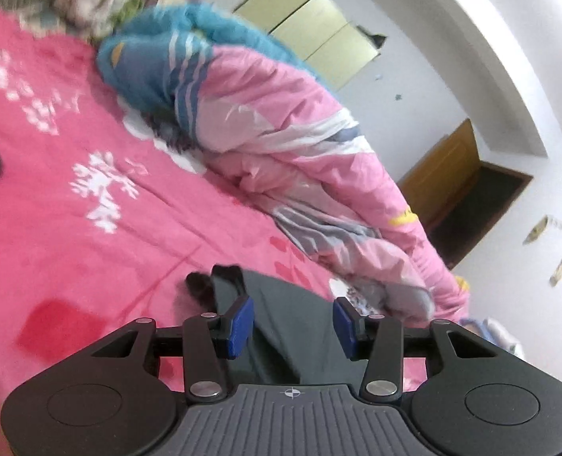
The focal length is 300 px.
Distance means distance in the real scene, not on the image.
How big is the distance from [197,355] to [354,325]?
54mm

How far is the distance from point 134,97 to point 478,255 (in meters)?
2.43

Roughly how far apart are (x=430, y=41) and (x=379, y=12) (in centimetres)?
58.0

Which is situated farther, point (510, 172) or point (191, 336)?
point (510, 172)

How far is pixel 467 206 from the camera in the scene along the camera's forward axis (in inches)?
100.64

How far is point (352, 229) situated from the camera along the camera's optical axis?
67.1cm

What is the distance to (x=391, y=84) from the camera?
8.026ft

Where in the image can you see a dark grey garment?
(293,321)

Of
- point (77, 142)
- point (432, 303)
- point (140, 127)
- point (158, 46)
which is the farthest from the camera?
point (432, 303)

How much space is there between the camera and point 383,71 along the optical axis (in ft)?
7.87

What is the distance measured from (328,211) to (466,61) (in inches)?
114.97

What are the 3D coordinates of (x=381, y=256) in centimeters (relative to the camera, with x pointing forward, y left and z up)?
(68.1, -24.0, -6.9)

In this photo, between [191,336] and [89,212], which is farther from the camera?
[89,212]

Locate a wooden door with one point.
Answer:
(447,174)

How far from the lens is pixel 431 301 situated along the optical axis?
27.18 inches

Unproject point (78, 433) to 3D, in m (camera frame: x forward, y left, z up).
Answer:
(0.038, 0.042, -0.041)

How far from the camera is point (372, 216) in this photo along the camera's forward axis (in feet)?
2.24

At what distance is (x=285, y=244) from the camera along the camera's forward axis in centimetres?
57.7

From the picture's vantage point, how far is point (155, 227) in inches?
10.49

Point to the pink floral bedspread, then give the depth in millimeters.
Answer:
(94, 218), 200 millimeters
